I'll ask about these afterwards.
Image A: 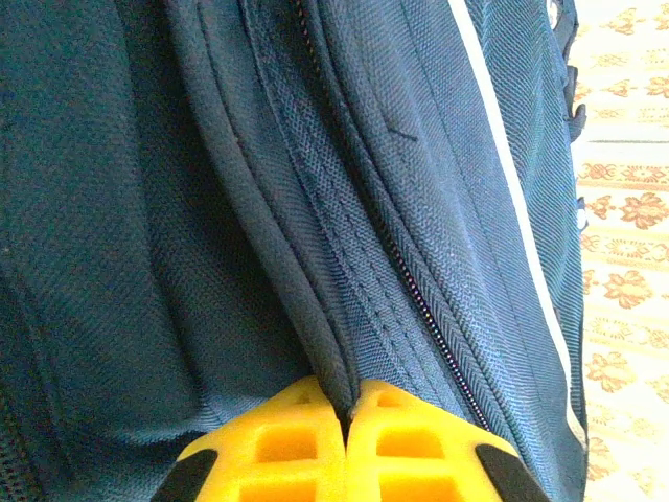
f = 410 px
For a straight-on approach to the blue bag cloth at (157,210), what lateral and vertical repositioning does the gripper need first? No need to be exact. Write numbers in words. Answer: left by four centimetres and up by four centimetres
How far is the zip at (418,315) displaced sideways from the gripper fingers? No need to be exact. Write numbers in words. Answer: right by two centimetres
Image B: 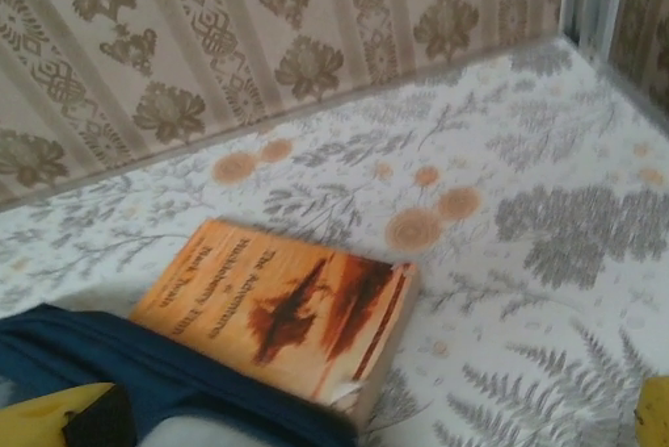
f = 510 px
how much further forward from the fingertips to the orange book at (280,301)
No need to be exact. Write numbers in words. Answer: twenty-one centimetres
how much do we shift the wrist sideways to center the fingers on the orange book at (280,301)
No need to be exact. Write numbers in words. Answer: left by six centimetres
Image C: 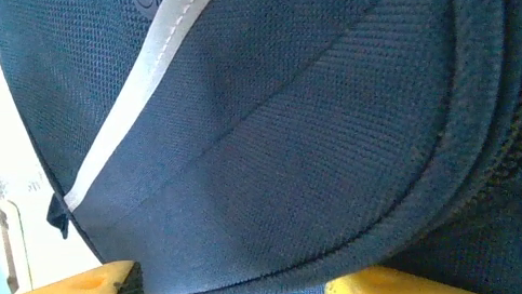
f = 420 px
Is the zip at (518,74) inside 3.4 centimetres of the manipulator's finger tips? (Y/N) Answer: N
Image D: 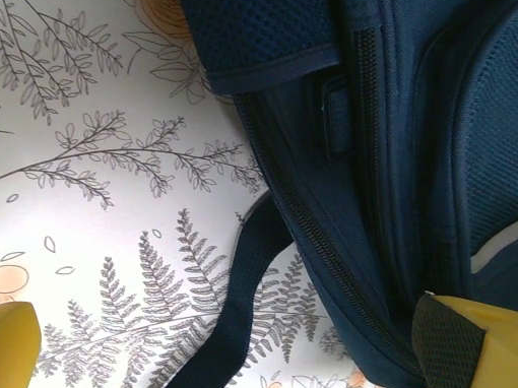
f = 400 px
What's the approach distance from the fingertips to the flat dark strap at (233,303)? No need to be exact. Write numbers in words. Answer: eight centimetres
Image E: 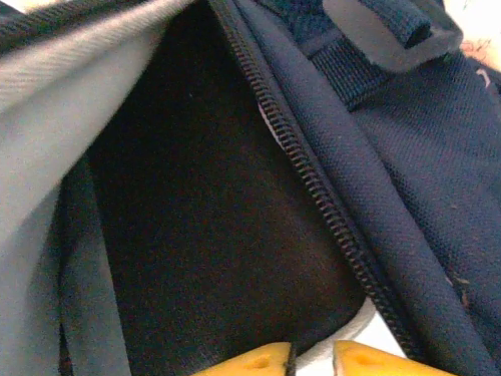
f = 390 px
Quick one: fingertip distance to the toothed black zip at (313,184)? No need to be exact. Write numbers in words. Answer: four centimetres
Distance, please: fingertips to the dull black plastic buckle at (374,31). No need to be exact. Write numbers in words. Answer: nine centimetres
